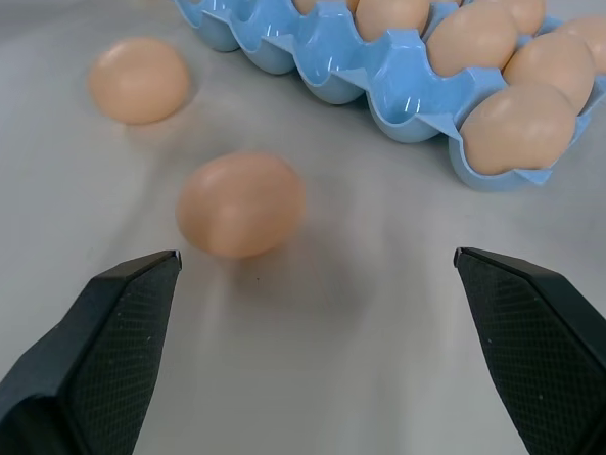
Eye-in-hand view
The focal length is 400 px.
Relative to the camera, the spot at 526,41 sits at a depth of 215mm.
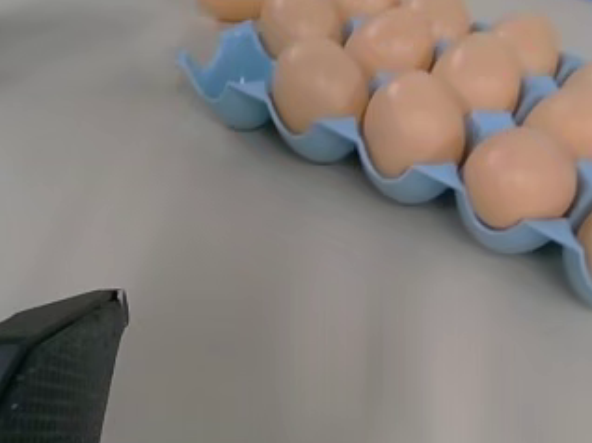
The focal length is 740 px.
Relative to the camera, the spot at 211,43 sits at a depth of 416mm.
